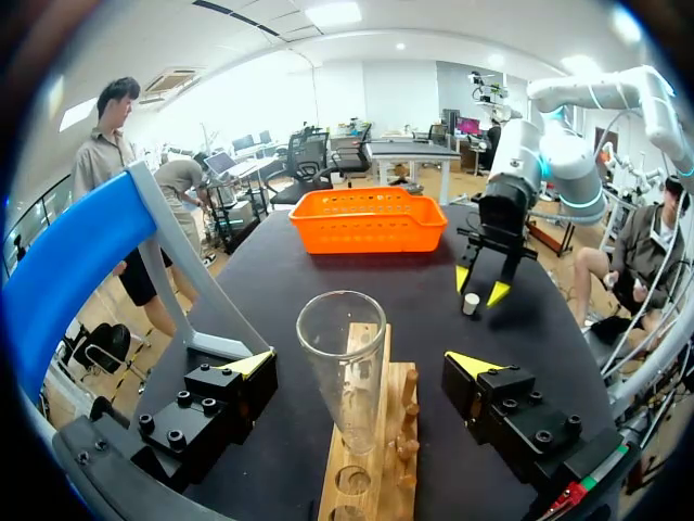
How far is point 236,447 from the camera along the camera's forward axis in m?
0.172

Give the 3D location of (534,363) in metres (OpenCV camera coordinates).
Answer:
(0.234, 0.122, 0.221)

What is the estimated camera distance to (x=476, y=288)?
346 millimetres

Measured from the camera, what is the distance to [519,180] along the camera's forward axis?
0.837ft

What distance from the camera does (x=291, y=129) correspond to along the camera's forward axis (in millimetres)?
4286

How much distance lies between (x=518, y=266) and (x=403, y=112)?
498.9 cm

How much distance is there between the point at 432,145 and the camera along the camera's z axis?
5.933 feet

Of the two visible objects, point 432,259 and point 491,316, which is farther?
point 432,259

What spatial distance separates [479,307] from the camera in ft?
1.027

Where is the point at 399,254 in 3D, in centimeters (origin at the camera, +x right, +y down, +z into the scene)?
(8.0, -3.2, 43.6)

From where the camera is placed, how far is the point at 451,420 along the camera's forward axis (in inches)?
7.55

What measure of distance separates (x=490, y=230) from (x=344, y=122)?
195.61 inches

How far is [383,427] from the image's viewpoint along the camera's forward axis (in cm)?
13.3

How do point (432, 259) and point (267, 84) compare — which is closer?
point (432, 259)

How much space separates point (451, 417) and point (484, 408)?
0.188 meters

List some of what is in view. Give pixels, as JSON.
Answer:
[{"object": "clear glass test tube", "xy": [345, 369]}]

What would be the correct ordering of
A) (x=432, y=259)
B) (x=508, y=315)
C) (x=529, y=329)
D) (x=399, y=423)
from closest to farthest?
(x=399, y=423) < (x=529, y=329) < (x=508, y=315) < (x=432, y=259)
